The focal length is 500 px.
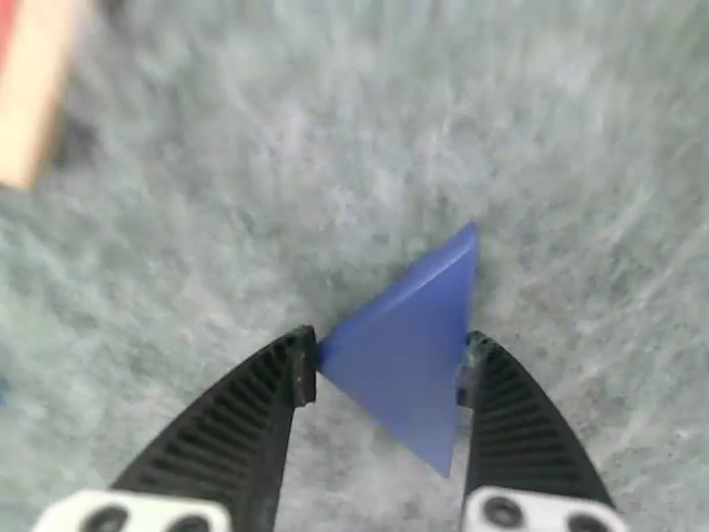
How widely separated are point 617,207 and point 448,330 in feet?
0.154

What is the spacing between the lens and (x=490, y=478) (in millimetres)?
83

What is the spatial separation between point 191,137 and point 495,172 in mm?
65

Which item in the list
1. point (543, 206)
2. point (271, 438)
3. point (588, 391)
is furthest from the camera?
point (588, 391)

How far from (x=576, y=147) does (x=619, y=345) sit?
5.3 cm

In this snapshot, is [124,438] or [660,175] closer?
[660,175]

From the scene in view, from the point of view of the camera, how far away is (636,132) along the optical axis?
4.17 inches

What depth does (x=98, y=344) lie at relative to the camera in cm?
12.5

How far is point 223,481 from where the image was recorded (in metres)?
0.081

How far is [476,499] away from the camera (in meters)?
0.074

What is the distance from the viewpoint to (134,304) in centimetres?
12.0

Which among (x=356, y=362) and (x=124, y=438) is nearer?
(x=356, y=362)

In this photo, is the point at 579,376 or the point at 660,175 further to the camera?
the point at 579,376

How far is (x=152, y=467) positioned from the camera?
0.082 metres

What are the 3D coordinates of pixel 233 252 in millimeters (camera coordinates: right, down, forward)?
(-31, -3, 115)

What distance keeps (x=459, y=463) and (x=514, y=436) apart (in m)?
0.057

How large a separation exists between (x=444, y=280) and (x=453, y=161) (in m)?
0.026

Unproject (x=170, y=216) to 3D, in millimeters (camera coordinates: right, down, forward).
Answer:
(-44, -11, 111)

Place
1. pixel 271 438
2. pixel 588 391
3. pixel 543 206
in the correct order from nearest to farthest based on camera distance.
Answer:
pixel 271 438, pixel 543 206, pixel 588 391

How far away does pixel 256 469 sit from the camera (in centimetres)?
8.4

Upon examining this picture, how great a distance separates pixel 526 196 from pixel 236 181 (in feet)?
0.210

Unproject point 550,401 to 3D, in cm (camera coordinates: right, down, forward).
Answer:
(3.7, 2.7, 10.0)

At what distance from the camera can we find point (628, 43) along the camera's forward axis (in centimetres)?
9.9
